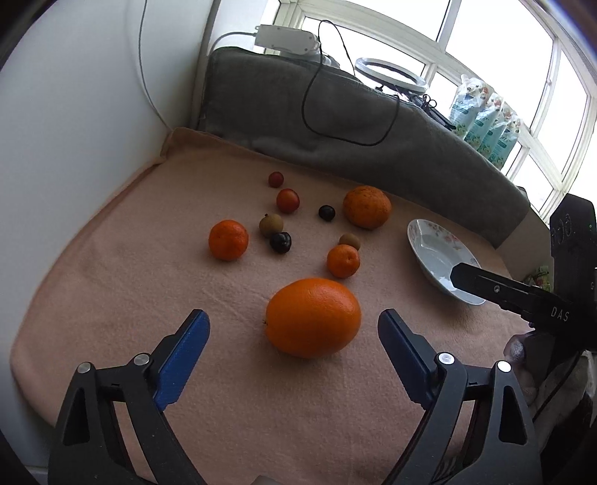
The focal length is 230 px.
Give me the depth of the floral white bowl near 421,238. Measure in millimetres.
~343 millimetres
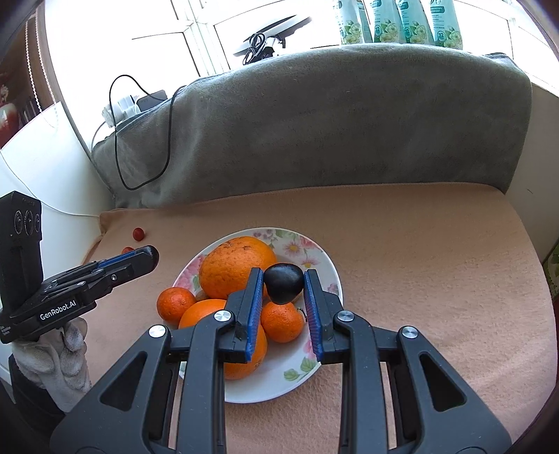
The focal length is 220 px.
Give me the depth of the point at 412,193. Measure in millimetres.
~238 millimetres
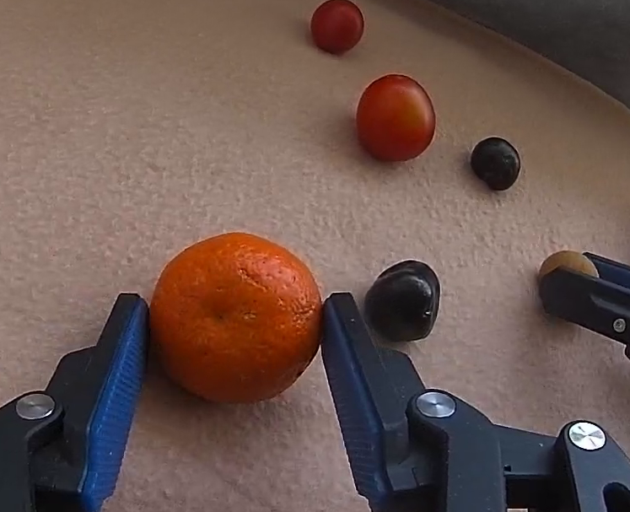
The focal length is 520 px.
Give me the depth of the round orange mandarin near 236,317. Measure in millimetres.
~106 millimetres
